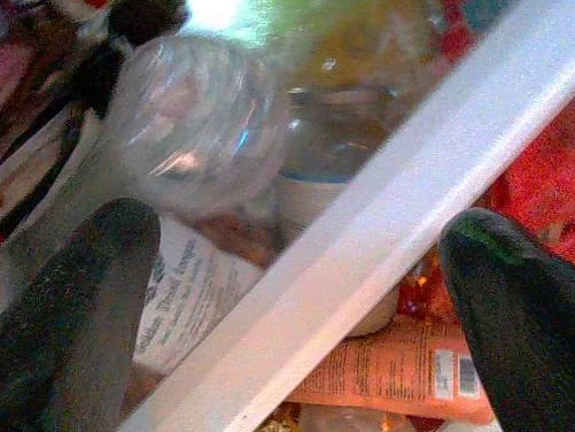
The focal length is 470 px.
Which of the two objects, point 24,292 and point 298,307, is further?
point 298,307

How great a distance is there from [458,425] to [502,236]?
21.3 cm

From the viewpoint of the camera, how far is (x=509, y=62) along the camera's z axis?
11.6 cm

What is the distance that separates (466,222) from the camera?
3.83 inches

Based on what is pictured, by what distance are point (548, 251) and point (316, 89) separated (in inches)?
7.68

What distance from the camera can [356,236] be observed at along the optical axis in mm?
118

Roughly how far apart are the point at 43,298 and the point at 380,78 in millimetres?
219

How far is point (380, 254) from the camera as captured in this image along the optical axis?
0.12 m

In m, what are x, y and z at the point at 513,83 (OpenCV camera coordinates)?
(0.055, -0.032, 0.114)

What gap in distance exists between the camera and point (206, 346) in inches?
4.86

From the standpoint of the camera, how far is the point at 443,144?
0.380 feet

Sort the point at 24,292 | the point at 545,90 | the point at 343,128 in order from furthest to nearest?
the point at 343,128, the point at 545,90, the point at 24,292

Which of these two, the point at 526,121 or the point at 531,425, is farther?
the point at 526,121

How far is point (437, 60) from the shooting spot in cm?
23.5

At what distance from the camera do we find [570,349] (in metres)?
0.06

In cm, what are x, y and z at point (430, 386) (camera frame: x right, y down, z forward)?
(7.5, 8.9, 24.7)

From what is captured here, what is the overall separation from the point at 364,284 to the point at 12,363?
7.8 centimetres
